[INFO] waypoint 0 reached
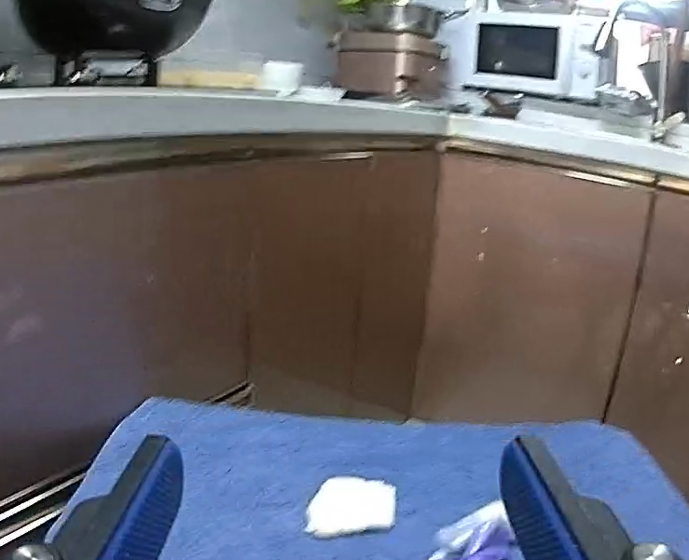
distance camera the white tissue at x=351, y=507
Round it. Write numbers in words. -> forty-five centimetres
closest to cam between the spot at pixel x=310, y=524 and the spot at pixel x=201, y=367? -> the spot at pixel x=310, y=524
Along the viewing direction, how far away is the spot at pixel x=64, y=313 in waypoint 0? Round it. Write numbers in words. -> forty-nine centimetres
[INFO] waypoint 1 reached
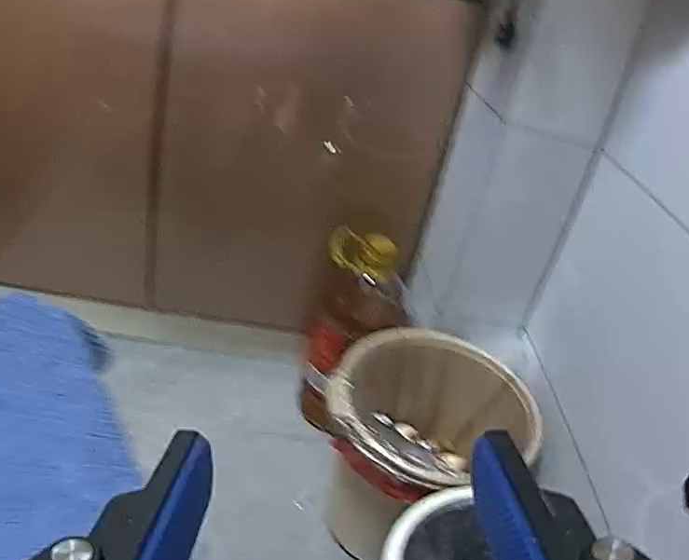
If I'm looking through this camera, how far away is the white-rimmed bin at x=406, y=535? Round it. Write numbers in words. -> forty-nine centimetres
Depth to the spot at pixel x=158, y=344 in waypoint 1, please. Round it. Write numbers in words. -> one hundred six centimetres
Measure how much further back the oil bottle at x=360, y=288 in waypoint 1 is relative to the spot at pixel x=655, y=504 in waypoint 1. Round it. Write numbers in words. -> forty-one centimetres
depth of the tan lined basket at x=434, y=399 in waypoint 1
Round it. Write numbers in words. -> eighty-five centimetres
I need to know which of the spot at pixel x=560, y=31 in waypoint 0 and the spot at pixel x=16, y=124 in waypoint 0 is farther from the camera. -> the spot at pixel x=560, y=31 in waypoint 0
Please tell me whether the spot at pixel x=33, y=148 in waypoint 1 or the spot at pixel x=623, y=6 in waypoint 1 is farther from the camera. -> the spot at pixel x=33, y=148 in waypoint 1
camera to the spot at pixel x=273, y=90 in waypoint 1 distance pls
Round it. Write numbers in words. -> eighty centimetres
